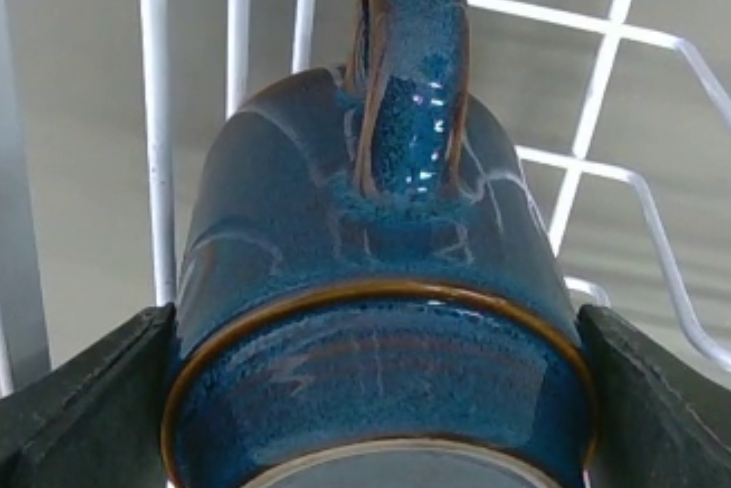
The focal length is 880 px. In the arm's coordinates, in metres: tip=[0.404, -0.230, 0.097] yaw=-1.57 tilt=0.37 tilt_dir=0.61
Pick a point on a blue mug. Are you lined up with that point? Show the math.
Blue mug: pixel (374, 330)
Where the gripper would land: (379, 330)
Offset right in the picture ≈ 0.007 m
Offset up in the picture ≈ 0.027 m
Picture right, in the arm's axes = (cos(yaw), sin(yaw)) = (cos(-1.57), sin(-1.57)) = (0.001, -1.000)
Picture up, in the arm's axes = (-sin(yaw), cos(yaw)) = (1.000, 0.001)
Move = offset right × picture right + offset up × picture up = 0.007 × (0.001, -1.000) + 0.027 × (1.000, 0.001) = (0.027, -0.007) m
Target = tip + move = (0.404, -0.230) + (0.027, -0.007) = (0.431, -0.237) m
Distance to move = √(0.027² + (-0.007)²) = 0.028 m
Lined up (within 0.02 m)? 0.028 ≥ 0.02, so no
